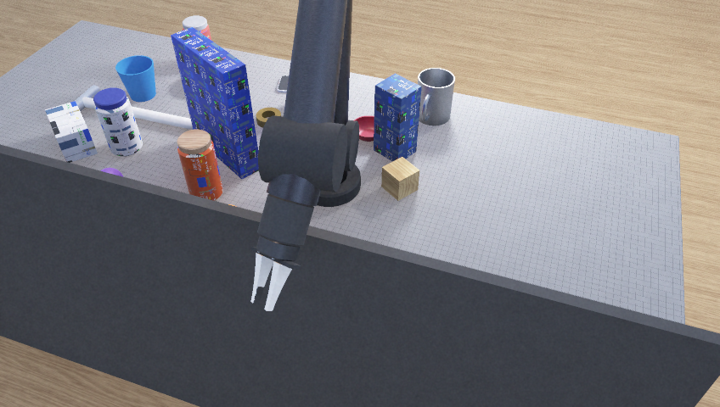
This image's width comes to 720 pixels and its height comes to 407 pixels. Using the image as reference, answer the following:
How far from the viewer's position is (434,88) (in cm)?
138.5

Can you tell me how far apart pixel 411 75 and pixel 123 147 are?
67.57 inches

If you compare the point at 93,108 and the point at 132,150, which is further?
the point at 93,108

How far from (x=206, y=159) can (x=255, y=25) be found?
2.15 m

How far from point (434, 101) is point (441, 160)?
14.8cm

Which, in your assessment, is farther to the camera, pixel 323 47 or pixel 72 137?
pixel 72 137

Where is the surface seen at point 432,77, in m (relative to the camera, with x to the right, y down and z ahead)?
(0.174, -0.302, 1.459)

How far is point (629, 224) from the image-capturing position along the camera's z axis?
1224 mm

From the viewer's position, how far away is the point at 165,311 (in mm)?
1339

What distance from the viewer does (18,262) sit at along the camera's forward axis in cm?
142.6

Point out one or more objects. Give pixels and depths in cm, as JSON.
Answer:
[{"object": "mug", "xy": [435, 97], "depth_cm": 140.0}, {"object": "jar", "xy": [117, 121], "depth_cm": 130.3}]

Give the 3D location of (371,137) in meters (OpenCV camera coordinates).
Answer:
(0.026, -0.149, 1.382)

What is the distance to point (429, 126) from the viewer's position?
4.773 feet

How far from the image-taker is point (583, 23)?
3.18 m

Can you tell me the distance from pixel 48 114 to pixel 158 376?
0.72 meters

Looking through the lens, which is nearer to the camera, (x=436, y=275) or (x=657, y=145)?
(x=436, y=275)

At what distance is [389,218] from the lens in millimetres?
1235

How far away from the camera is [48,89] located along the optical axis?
1.57 metres
